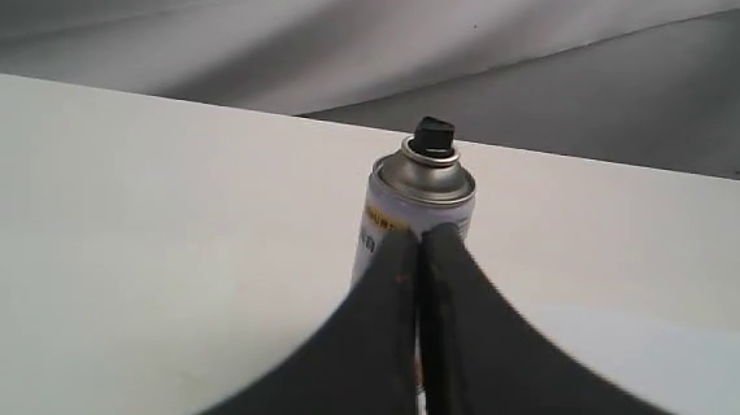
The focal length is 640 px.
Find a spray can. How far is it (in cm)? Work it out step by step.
Pixel: (419, 189)
Opposite edges: (367, 195), (471, 214)
Apparent size = sqrt((471 - 367)**2 + (214 - 195)**2) = 106 px
Physical size ~ 5.7 cm
Depth = focal length * physical size / apparent size = 640 * 5.7 / 106 = 34.4 cm
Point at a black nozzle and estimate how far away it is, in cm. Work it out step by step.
Pixel: (431, 142)
Opposite edges: (415, 136), (452, 139)
Apparent size = sqrt((452 - 415)**2 + (139 - 136)**2) = 37 px
Physical size ~ 2.0 cm
Depth = focal length * physical size / apparent size = 640 * 2.0 / 37 = 34.6 cm
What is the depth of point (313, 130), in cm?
68.4
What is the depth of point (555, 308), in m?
0.47
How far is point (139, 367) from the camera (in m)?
0.36
